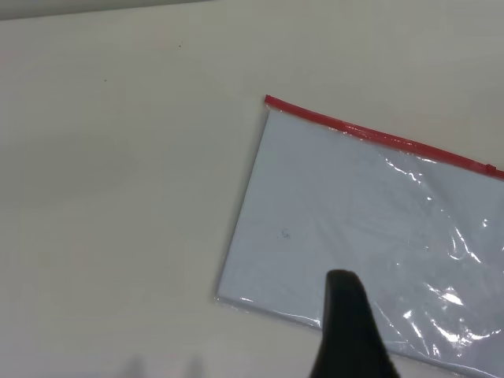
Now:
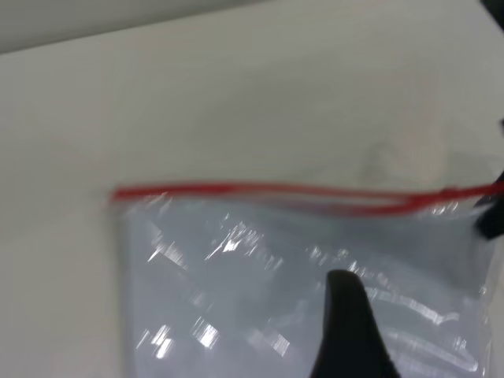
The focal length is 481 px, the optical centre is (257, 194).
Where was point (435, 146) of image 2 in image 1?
out of view
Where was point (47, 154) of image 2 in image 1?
[207, 89]
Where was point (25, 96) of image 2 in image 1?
[197, 44]
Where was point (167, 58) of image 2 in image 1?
[307, 27]
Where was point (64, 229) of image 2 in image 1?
[212, 145]
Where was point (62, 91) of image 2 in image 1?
[224, 44]
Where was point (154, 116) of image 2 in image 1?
[290, 72]
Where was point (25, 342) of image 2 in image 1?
[175, 216]
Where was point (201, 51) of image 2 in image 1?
[336, 25]
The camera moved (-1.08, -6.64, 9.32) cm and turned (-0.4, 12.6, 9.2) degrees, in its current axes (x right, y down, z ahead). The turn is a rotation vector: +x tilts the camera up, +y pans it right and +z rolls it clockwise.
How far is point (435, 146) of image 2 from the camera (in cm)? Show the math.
Match in image 1: out of view, so can't triangulate
Depth ≈ 56.6 cm
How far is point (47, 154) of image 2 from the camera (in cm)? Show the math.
Match in image 1: (207, 89)
Lens distortion: small
Without the rotation = (207, 89) rotated by (0.4, -12.6, -9.2) degrees = (78, 98)
Disparity in y = 98 - 154 = -56 px
Pixels from centre = 98 - 194 = -96 px
Depth = (focal length · move down - pixels from centre · move ahead) / disparity = (481 · (-6.64) - (-96) · 9.32) / (-56) = (-3193.84 - (-894.72)) / (-56) = -2299.12 / (-56) = 41.1 cm
